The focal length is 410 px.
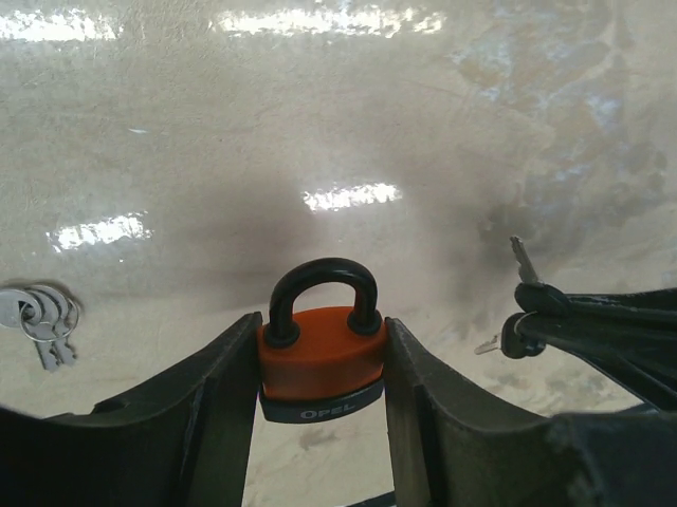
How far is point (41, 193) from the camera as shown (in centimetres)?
15.0

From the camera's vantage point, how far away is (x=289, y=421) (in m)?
0.129

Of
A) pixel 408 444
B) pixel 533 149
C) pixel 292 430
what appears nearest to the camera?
pixel 408 444

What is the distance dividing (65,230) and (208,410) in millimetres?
118

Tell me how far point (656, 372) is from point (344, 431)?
0.162 meters

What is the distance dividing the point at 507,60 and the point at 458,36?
0.028 meters

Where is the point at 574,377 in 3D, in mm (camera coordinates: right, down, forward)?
(166, 87, 295)

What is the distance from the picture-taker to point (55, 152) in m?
0.146

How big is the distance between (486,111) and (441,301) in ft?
0.329

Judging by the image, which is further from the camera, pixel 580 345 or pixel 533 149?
pixel 533 149

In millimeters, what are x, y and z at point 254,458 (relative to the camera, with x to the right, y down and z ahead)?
(-51, 114, 232)

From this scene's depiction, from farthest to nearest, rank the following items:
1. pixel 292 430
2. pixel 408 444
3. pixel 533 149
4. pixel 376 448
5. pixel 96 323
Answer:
pixel 376 448, pixel 292 430, pixel 533 149, pixel 96 323, pixel 408 444

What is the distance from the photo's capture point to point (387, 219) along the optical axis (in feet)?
0.647

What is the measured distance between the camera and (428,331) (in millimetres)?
234

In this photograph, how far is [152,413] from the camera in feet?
0.222

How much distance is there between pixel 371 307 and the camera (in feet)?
0.410

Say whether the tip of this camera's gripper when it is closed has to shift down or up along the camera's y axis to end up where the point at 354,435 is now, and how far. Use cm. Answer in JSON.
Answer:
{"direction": "down", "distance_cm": 8.4}

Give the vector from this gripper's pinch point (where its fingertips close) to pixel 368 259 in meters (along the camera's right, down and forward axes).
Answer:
(0.020, -0.023, 0.055)

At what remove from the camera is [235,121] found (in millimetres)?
160

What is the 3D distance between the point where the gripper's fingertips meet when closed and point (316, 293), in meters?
0.055

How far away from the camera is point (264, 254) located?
185mm

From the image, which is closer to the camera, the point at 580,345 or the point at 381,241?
the point at 580,345

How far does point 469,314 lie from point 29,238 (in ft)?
0.698

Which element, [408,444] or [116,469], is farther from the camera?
[408,444]

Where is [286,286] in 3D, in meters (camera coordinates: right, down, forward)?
(-0.016, 0.008, 0.112)

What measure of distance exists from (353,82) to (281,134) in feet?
0.119

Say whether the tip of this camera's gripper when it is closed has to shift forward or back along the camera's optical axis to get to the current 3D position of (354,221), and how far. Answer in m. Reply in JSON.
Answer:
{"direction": "forward", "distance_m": 0.044}
